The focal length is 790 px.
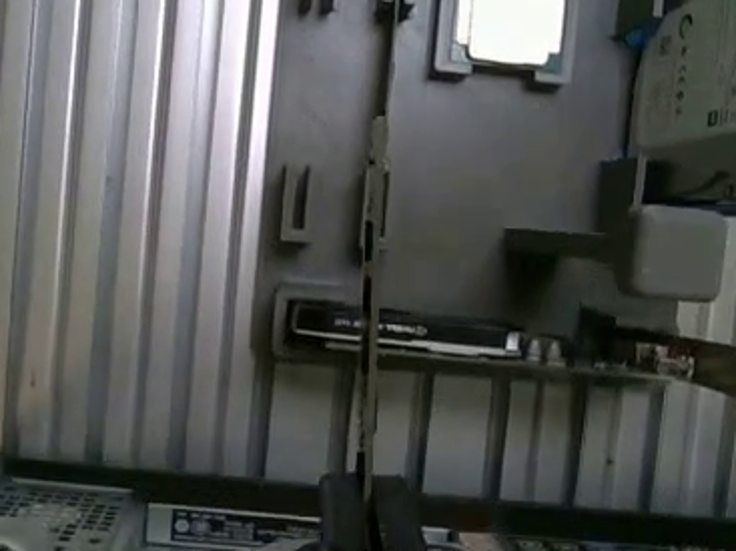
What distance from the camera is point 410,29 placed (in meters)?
0.374

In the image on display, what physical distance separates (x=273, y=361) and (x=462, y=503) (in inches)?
4.43

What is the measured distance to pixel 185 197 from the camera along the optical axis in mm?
371

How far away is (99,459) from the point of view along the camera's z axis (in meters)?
0.371

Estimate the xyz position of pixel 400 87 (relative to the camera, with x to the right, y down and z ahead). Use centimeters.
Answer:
(1.5, -8.9, 37.5)

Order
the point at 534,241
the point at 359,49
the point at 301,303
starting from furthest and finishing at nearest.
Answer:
the point at 359,49 > the point at 534,241 > the point at 301,303

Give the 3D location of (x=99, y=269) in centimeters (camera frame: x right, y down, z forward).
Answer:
(-12.8, -0.3, 36.7)

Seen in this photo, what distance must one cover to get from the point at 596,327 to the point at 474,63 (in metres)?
0.133

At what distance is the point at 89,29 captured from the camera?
0.360 metres

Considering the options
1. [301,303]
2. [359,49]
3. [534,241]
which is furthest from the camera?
[359,49]

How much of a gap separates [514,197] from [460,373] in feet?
0.295

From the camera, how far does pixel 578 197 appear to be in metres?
0.391

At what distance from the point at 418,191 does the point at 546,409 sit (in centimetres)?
12.8

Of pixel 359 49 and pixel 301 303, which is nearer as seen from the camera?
pixel 301 303

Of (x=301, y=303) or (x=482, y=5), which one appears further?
(x=482, y=5)

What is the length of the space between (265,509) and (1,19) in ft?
0.866

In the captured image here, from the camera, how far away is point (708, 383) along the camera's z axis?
308 mm

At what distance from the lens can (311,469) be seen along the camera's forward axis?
1.271ft

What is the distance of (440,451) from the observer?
39.8 centimetres

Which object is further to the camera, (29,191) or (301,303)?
(29,191)

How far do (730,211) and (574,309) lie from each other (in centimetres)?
9.7

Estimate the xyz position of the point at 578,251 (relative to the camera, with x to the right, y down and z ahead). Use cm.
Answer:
(7.7, -0.9, 29.7)

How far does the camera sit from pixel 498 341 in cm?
31.4
